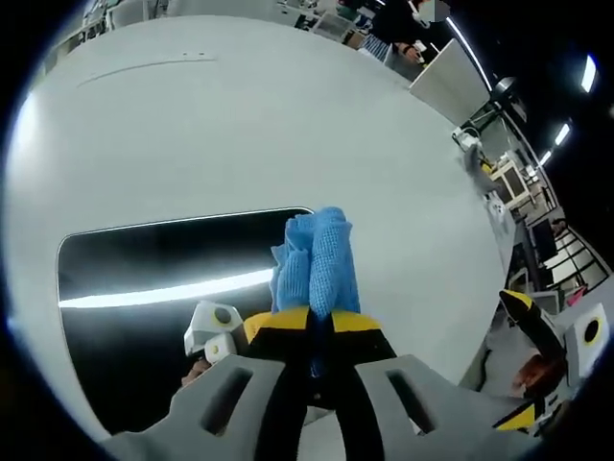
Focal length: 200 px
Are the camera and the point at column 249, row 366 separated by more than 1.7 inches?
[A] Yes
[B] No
A
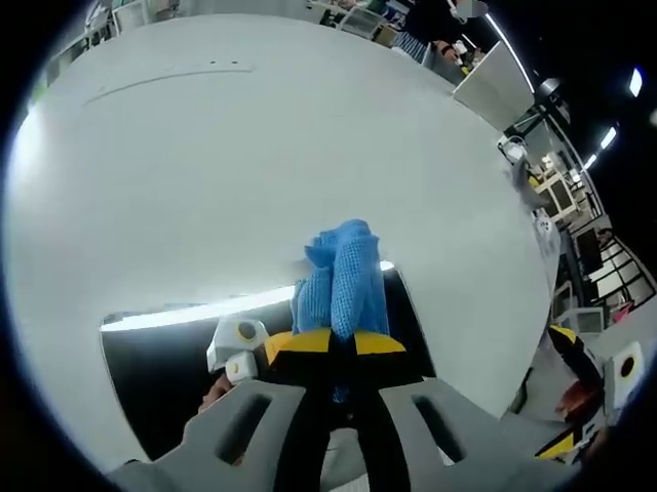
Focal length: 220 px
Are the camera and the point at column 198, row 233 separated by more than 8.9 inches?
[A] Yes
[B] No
B
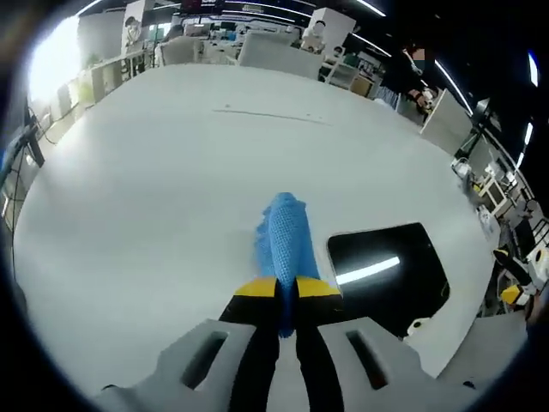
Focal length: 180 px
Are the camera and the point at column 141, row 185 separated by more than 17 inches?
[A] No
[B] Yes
A
